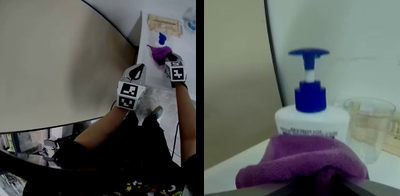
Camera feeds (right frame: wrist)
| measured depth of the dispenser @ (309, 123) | 4.3 inches. |
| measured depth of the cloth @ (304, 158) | 3.6 inches. |
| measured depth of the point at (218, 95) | 18.5 inches. |
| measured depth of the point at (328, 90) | 17.4 inches. |
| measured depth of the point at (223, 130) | 18.5 inches. |
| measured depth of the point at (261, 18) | 22.8 inches. |
